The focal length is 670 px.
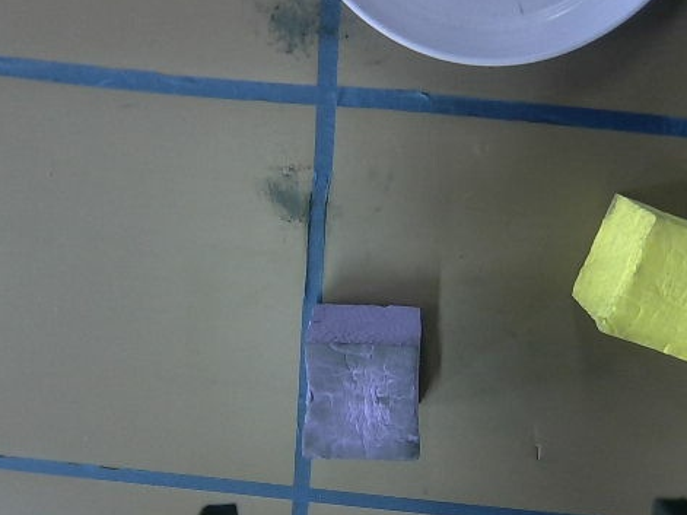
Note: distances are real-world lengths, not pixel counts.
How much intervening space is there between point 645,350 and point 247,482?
0.25 meters

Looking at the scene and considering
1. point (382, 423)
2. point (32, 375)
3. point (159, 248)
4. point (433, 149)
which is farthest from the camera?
point (32, 375)

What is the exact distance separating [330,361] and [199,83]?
0.522ft

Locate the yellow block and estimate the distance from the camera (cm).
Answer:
[673, 282], 29.8 cm

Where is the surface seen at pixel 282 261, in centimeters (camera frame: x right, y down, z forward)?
(-3.4, 0.2, 37.8)

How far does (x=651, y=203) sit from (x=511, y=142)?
0.08 meters

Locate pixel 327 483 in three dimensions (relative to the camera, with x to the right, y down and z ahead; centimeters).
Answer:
(-1.0, 13.8, 41.1)

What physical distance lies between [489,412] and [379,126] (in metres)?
0.17

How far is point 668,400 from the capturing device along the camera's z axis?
374 mm

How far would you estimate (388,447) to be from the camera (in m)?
0.33

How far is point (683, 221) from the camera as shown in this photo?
33.1 centimetres

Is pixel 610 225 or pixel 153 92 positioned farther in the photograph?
pixel 153 92

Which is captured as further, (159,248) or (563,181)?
(159,248)

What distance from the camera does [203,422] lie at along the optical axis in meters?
0.41

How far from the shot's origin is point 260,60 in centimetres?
35.2

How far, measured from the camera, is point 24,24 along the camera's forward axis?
0.36m

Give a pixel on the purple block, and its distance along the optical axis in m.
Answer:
(363, 381), 0.328 m

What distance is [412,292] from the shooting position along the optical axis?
0.37 meters

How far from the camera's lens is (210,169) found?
369 millimetres
